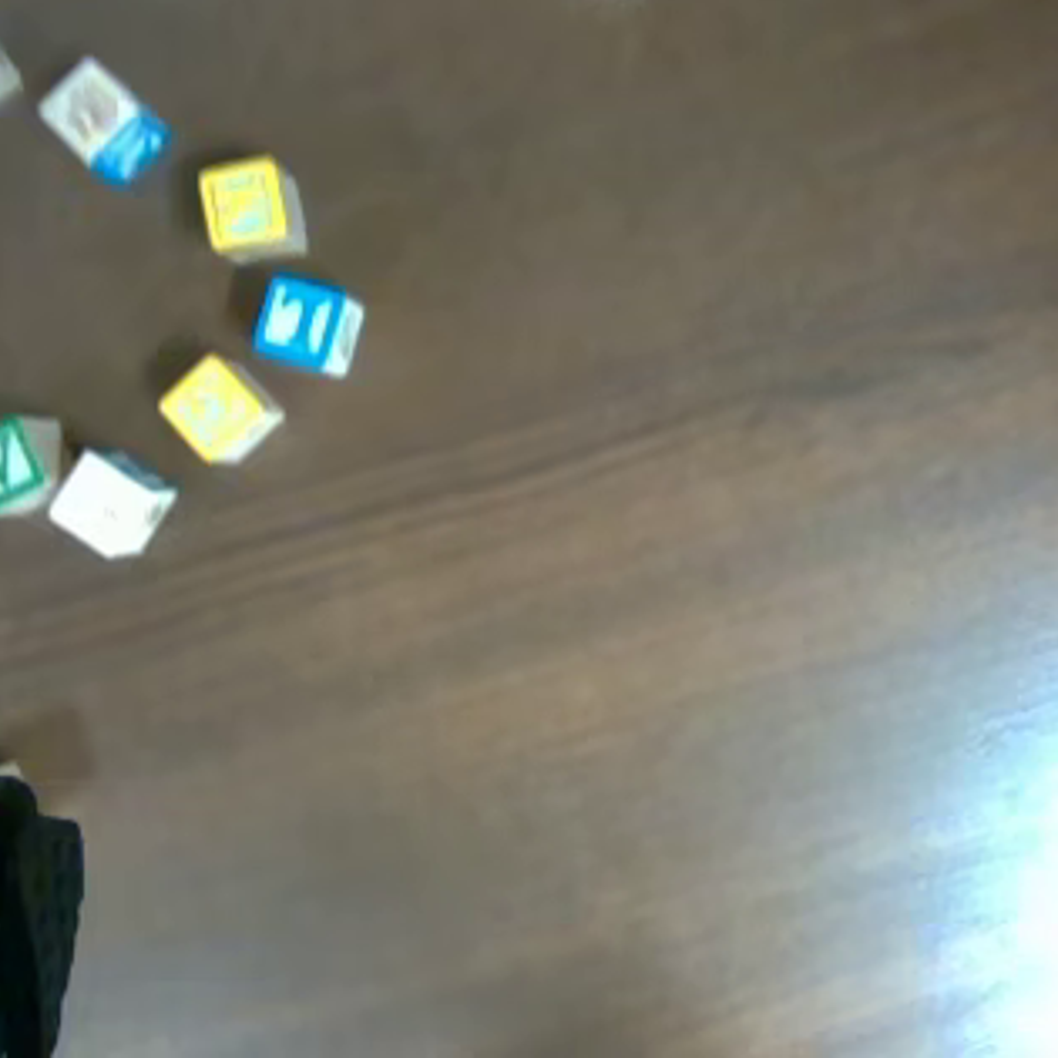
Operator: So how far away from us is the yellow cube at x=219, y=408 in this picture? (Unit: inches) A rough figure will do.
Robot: 17
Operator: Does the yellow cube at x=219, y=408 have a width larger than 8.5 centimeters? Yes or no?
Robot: no
